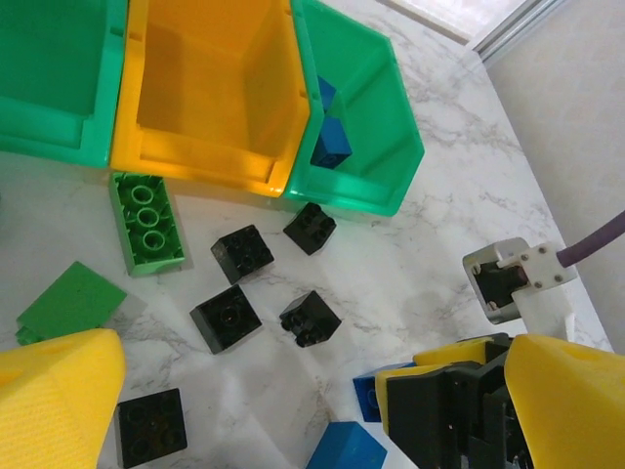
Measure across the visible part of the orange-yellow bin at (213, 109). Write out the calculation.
Physical span: about 12.1 cm
Edge pixels: (122, 79), (308, 101)
Span in pixels = sqrt((308 - 122)^2 + (101 - 79)^2) = 187 px
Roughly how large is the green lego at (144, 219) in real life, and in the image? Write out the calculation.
Physical span: about 6.7 cm
Edge pixels: (133, 174), (158, 271)
Span in pixels = sqrt((158 - 133)^2 + (271 - 174)^2) = 100 px
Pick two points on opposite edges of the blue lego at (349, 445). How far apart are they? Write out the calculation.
Physical span: about 4.2 cm
Edge pixels: (317, 445), (381, 445)
Span in pixels = 381 - 317 = 64 px
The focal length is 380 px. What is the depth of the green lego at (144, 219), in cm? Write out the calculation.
Distance from the camera = focal length * physical span / span in pixels = 380 * 6.7 / 100 = 25.5 cm
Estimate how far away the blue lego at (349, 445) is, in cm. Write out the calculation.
Distance from the camera = focal length * physical span / span in pixels = 380 * 4.2 / 64 = 24.9 cm
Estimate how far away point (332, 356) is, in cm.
29.7
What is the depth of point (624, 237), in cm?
58.8
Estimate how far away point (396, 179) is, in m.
0.351
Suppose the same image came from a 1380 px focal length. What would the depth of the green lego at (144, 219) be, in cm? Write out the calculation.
Distance from the camera = focal length * physical span / span in pixels = 1380 * 6.7 / 100 = 92.5 cm
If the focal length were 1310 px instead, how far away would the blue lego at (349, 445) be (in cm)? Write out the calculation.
Distance from the camera = focal length * physical span / span in pixels = 1310 * 4.2 / 64 = 86.0 cm
